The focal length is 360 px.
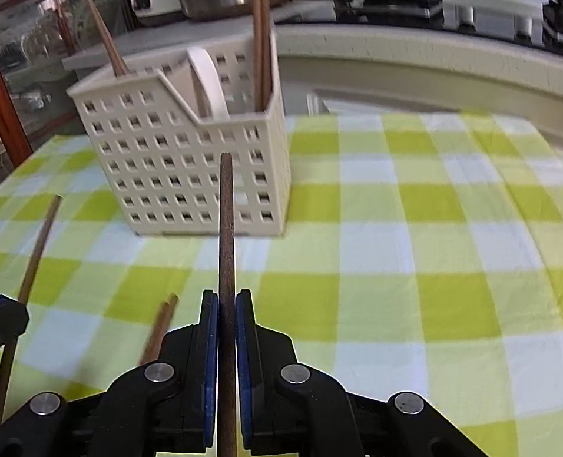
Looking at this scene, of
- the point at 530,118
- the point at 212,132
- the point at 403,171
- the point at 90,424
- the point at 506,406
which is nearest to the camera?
the point at 90,424

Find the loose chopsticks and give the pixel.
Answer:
(164, 323)

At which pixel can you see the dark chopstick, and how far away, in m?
(227, 225), 0.155 m

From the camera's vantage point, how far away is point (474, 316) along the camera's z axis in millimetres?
216

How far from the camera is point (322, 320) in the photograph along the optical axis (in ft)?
0.760

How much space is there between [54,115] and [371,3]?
1126 mm

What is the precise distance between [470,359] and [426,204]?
155 millimetres

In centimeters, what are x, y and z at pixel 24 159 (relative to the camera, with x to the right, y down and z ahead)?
(-86.1, -23.0, 99.0)

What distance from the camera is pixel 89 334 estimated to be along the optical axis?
23.3cm

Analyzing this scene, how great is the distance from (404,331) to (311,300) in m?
0.067

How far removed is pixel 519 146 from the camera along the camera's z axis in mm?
369

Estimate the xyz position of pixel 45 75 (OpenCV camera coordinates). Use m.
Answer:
(-0.825, -0.551, 1.009)

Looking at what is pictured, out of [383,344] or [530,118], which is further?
[530,118]

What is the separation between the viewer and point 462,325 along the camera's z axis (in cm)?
21.2

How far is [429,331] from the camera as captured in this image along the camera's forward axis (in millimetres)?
214

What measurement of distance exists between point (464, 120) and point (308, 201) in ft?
0.885

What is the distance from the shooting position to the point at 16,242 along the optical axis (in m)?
0.330

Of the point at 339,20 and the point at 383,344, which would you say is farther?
the point at 339,20

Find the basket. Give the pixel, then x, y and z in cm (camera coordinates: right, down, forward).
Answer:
(175, 155), at (-7.6, -5.3, 25.2)

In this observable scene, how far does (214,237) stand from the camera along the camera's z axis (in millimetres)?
305
